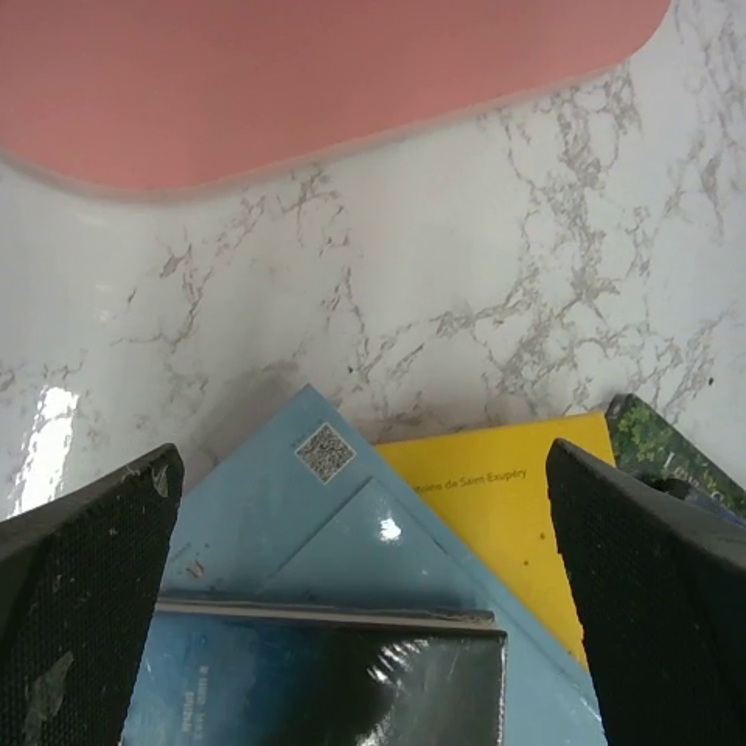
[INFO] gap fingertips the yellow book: 13.8 cm.
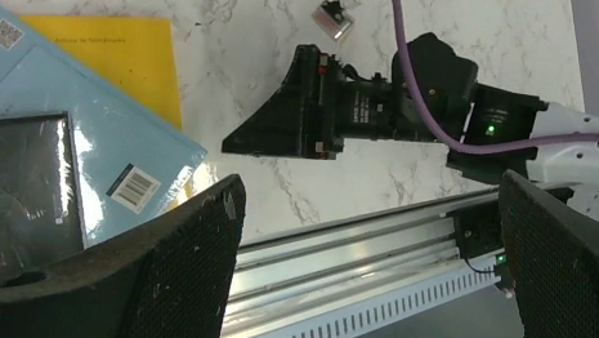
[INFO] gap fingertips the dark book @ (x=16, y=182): 36.5 cm.
